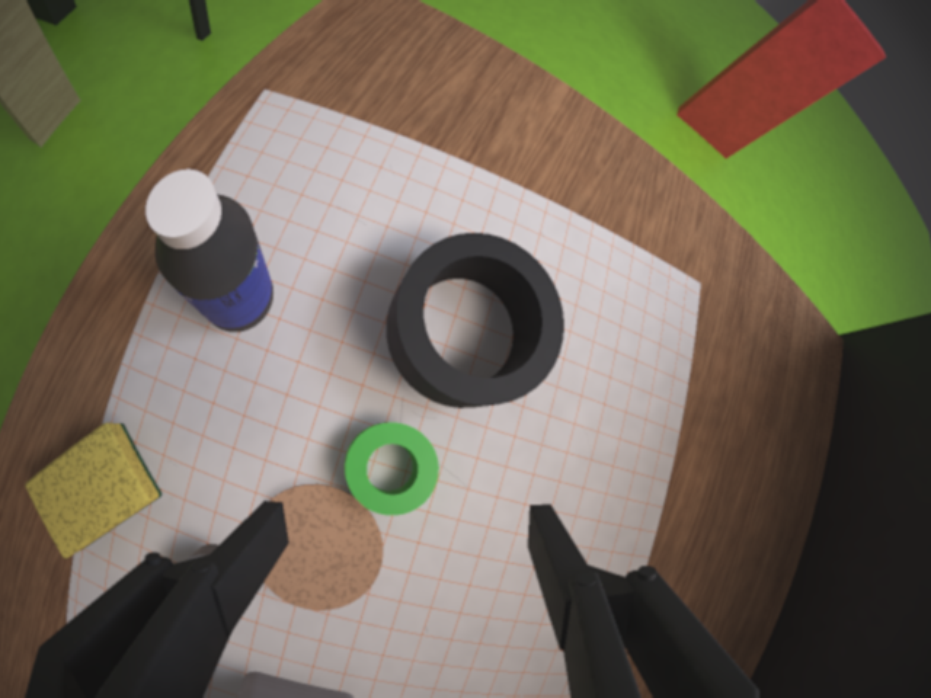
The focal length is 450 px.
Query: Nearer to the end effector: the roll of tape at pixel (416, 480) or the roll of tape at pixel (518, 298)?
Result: roll of tape at pixel (416, 480)
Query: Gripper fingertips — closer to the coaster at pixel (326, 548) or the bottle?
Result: bottle
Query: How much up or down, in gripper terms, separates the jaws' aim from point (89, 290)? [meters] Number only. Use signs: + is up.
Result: +0.087
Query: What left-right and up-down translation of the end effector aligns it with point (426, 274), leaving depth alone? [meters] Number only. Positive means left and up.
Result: [-0.001, +0.087]
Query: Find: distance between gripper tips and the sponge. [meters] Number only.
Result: 0.218
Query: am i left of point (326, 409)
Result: no
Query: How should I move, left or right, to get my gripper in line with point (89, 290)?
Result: left
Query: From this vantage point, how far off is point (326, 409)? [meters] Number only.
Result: 0.281
